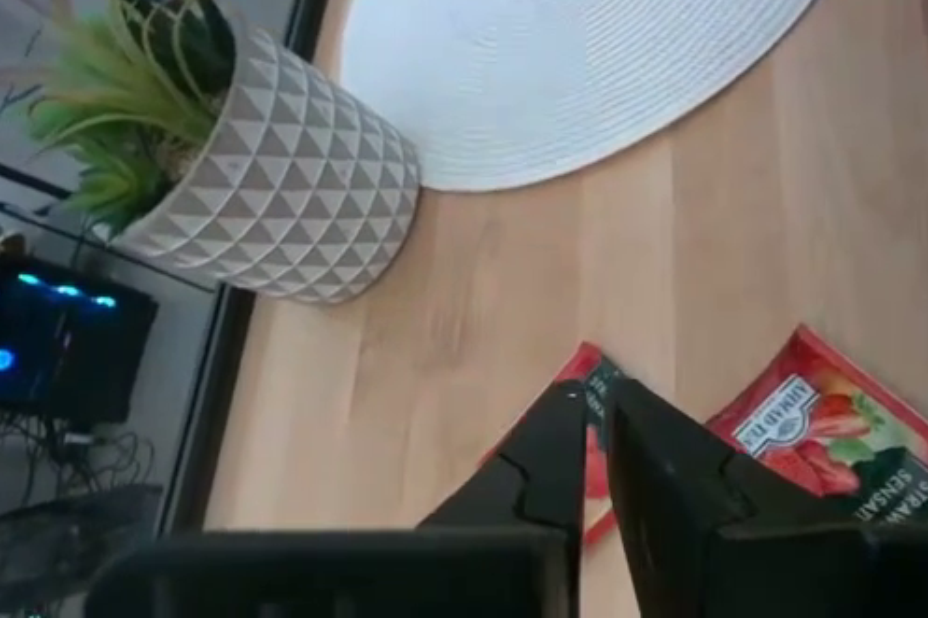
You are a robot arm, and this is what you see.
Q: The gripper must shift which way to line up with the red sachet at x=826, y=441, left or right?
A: right
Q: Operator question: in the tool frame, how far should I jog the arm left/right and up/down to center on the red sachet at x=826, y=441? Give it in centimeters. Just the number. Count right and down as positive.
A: [9.2, 6.6]
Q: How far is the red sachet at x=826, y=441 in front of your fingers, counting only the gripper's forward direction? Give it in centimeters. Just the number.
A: 8.3
